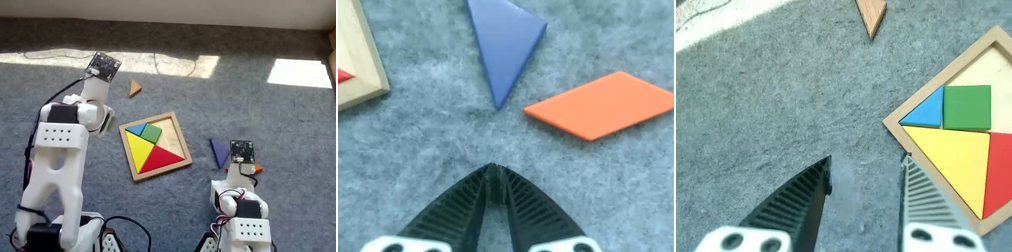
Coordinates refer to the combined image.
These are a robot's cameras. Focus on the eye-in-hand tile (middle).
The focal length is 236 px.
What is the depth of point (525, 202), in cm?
9.8
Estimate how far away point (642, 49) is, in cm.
12.6
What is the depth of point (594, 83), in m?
0.12
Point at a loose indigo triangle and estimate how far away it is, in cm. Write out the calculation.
Location: (504, 43)
Opposite edges: (480, 55), (540, 39)
Size in the image = √((540 − 480)² + (55 − 39)²) = 62 px
Real size ≈ 3.1 cm
Depth = focal length × real size ÷ size in the image = 236 × 3.1 ÷ 62 = 11.8 cm
